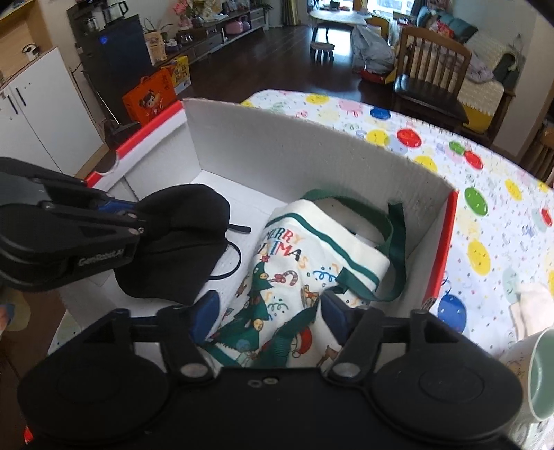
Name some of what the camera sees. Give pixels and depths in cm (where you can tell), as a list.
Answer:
- tablecloth [485,221]: 25.9 cm
- pale green mug [540,373]
- white cloth [529,305]

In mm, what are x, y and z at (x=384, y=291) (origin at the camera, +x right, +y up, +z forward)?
(95, -46, 200)

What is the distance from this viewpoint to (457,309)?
0.681 feet

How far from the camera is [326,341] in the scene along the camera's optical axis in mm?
167

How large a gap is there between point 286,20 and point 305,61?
6.569 ft

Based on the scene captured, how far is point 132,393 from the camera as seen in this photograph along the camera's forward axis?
0.140ft

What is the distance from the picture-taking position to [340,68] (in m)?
2.140

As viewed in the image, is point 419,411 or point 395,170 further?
point 395,170

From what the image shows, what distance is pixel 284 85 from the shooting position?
1.924 metres

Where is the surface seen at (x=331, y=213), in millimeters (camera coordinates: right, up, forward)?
(54, 21, 232)

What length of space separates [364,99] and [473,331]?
2.038m

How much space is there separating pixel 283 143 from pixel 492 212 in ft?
1.015

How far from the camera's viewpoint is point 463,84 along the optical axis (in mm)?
1053

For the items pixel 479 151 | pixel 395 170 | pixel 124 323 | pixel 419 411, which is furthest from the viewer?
pixel 479 151

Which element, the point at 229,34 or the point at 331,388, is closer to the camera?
the point at 331,388

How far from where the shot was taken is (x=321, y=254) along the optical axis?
198 millimetres

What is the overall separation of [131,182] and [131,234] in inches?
5.12

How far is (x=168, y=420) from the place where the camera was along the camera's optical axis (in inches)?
1.51
